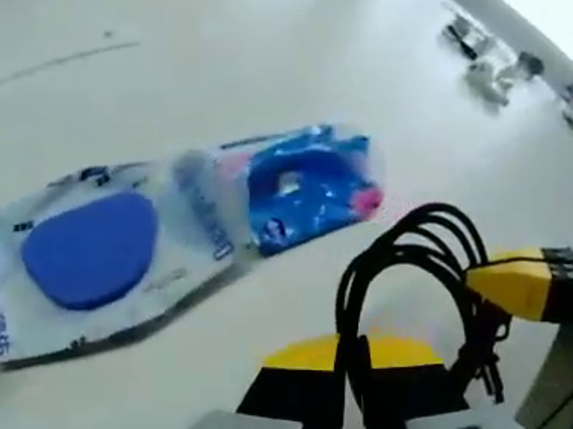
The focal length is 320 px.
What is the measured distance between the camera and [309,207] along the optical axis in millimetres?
262

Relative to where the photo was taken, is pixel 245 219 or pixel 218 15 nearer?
pixel 245 219

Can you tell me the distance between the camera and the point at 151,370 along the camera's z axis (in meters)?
0.173

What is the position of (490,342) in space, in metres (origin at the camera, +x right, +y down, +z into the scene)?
(0.102, 0.069, 0.133)

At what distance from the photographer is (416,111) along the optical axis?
41.7 centimetres

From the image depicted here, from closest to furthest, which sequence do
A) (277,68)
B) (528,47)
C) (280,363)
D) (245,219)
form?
1. (280,363)
2. (245,219)
3. (277,68)
4. (528,47)

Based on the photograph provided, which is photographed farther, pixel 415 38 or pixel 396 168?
pixel 415 38

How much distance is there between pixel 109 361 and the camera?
0.547ft

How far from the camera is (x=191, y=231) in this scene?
0.712ft

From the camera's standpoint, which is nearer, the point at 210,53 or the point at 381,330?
the point at 381,330

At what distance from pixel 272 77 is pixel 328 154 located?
5.92 inches

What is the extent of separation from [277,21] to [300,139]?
0.934 ft

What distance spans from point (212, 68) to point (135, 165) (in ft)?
0.543

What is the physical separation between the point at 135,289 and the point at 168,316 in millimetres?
28

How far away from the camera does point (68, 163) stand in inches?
8.97

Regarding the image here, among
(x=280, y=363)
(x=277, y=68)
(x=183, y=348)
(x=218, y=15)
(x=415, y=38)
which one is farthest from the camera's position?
(x=415, y=38)

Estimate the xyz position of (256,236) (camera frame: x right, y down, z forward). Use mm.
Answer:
(-22, 16, 231)

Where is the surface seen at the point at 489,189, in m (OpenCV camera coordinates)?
(0.271, -0.032, 0.371)

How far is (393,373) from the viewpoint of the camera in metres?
0.078

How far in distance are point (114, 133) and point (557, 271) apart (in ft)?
1.107

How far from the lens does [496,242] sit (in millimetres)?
319

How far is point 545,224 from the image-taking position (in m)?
0.378

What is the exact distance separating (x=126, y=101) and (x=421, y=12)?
92.1 cm
